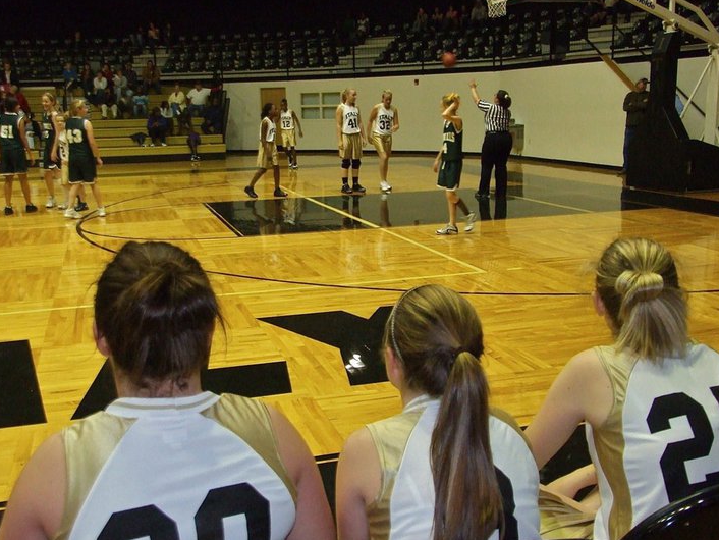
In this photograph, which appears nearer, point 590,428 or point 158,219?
point 590,428

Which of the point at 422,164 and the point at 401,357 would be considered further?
the point at 422,164

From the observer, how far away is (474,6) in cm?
2163

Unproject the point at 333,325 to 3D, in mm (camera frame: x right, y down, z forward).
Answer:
(-167, 357, 5061)

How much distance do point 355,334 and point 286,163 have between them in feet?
47.2

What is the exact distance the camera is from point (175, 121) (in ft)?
68.5

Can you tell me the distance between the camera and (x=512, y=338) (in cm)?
474

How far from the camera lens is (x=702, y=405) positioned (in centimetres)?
177

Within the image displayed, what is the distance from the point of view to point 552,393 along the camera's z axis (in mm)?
1931

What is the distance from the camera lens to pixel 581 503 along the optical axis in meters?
2.27

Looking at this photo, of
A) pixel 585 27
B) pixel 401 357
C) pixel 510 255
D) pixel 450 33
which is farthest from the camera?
pixel 450 33

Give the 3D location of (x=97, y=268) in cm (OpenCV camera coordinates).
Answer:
(-231, -1, 692)

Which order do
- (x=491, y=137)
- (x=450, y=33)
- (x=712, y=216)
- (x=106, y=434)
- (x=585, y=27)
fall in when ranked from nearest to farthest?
1. (x=106, y=434)
2. (x=712, y=216)
3. (x=491, y=137)
4. (x=585, y=27)
5. (x=450, y=33)

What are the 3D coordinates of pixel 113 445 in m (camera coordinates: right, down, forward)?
(-0.43, 0.31, 1.38)

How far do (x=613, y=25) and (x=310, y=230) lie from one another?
10.2m

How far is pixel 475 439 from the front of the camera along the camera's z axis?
1526 mm

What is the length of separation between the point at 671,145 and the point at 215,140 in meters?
12.5

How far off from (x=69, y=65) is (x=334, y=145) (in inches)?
295

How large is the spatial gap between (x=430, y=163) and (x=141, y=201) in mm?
8051

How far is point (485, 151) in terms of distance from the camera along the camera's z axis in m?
11.0

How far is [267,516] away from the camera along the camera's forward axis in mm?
1452

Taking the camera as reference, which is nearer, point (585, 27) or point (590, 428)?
point (590, 428)

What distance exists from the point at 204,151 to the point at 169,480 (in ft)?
64.0
